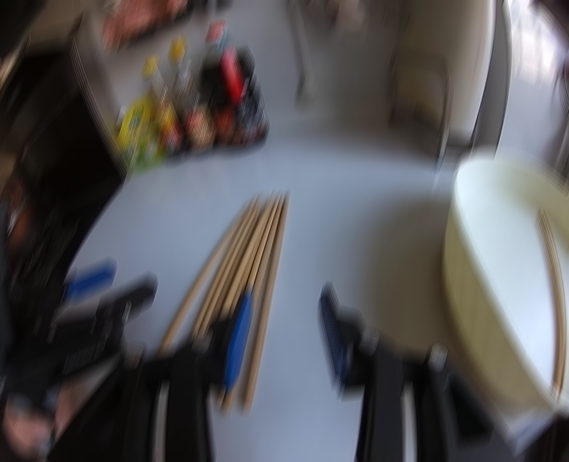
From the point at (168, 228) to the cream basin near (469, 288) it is 13.6 in.
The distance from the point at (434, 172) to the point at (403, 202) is 4.3 in.
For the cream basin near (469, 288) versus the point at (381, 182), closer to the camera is the cream basin near (469, 288).
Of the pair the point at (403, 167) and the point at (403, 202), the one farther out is the point at (403, 167).
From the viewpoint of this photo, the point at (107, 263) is 11.0 in away.
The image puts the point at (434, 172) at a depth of 11.7 in.
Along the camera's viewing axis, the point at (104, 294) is 9.3 in out.
